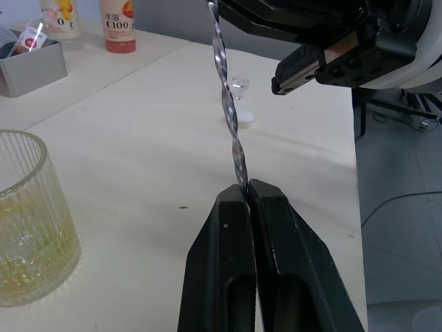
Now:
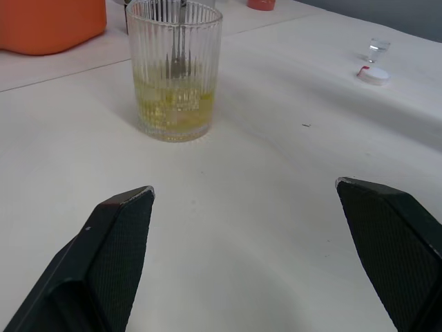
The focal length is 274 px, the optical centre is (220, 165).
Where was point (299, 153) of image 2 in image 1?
[180, 250]
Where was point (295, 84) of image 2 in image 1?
[166, 151]
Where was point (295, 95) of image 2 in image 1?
[168, 167]
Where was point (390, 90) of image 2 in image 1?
[257, 131]
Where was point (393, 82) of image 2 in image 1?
[258, 121]
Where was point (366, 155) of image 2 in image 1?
hidden
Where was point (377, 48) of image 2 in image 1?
[239, 86]
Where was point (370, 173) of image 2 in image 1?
hidden
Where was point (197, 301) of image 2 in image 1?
out of view
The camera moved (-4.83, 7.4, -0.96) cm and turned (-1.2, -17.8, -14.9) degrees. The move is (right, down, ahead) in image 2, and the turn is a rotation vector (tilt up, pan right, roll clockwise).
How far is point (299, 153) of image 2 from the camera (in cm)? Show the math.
Same point in image 1: (180, 250)
Lens distortion: small
Without the rotation = (180, 250) rotated by (1.2, 17.8, 14.9) degrees = (245, 241)
Disparity in y = 241 - 153 = 88 px
Pixels from centre = 241 - 165 = 76 px
Depth = (focal length * move down - pixels from centre * move ahead) / disparity = (274 * 7.4 - 76 * (-0.96)) / 88 = (2027.6 - (-72.96)) / 88 = 2100.56 / 88 = 23.9 cm
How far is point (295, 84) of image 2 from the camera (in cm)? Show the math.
Same point in image 1: (166, 151)
Lens distortion: small
Without the rotation = (166, 151) rotated by (1.2, 17.8, 14.9) degrees = (257, 143)
Disparity in y = 143 - 84 = 59 px
Pixels from centre = 143 - 165 = -22 px
Depth = (focal length * move down - pixels from centre * move ahead) / disparity = (274 * 7.4 - (-22) * (-0.96)) / 59 = (2027.6 - 21.12) / 59 = 2006.48 / 59 = 34.0 cm
